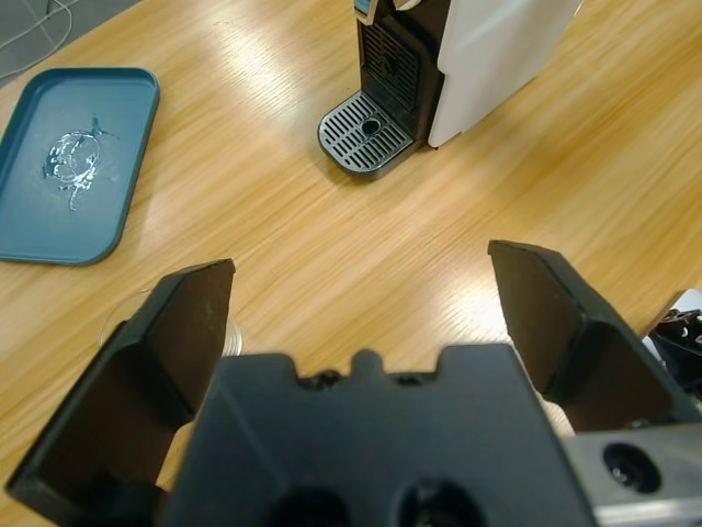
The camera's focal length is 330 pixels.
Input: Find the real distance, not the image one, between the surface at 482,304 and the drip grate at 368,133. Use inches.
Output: 8.1in.
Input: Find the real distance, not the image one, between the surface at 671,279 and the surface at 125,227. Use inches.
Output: 21.9in.
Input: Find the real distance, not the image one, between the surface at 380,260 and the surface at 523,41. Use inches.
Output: 9.2in.
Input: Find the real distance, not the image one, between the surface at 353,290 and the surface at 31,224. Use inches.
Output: 13.7in.
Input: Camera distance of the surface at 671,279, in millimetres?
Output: 319mm.
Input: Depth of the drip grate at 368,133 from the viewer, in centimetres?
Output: 33.4cm.
